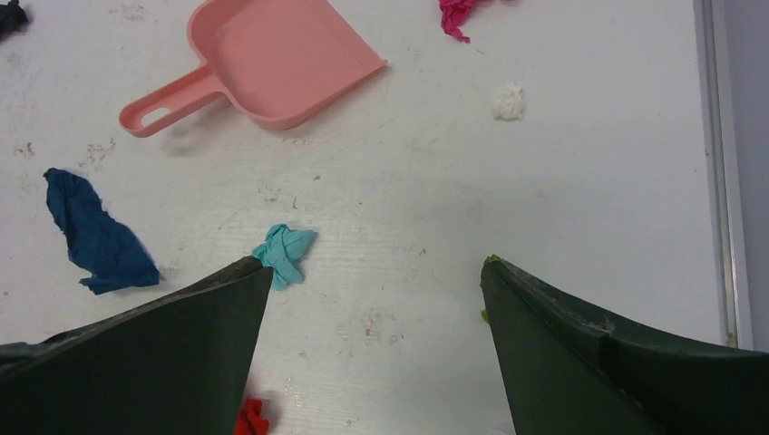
The left/right displacement of the handle relative to the tool tip is 15 cm left.
Looking down the gripper's axis, the fingertips are behind the handle by 20 cm.
The gap between the jaw tips and the pink dustpan is about 27 cm.
